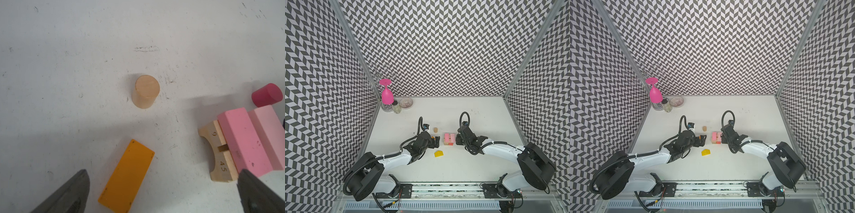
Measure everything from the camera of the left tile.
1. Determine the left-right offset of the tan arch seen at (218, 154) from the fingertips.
2.5 inches to the right
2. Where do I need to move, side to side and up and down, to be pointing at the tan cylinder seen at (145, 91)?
0.6 inches to the left, 0.5 inches up
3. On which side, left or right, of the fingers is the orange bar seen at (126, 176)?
Left
